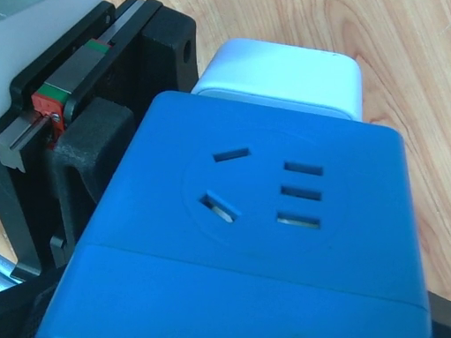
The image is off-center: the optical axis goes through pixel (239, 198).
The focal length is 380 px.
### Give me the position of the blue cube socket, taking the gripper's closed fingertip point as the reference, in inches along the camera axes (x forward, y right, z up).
(-3.4, 0.2, 0.1)

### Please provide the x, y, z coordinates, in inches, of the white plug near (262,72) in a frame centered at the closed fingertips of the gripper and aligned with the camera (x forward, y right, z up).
(-2.0, 0.5, 2.0)

